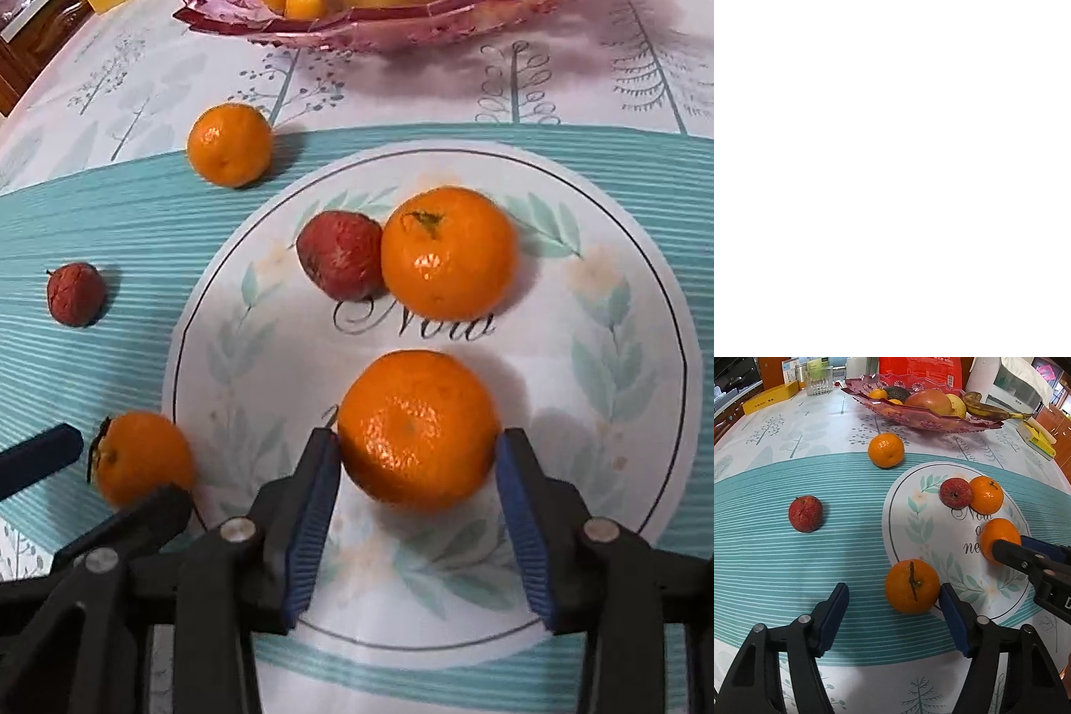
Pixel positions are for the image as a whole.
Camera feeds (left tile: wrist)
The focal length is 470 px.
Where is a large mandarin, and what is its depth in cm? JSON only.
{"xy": [418, 428], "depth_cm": 11.5}
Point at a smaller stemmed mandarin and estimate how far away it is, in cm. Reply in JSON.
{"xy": [143, 456], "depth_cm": 13.2}
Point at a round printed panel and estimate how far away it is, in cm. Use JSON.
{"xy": [638, 341], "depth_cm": 14.8}
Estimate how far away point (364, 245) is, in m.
0.151
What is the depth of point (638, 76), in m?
0.200
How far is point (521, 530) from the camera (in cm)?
9.1
